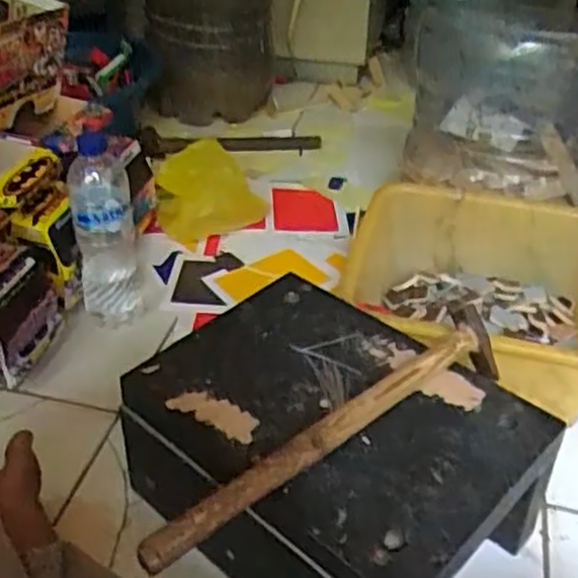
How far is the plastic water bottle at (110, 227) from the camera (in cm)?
82.4
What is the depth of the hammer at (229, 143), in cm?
122.9
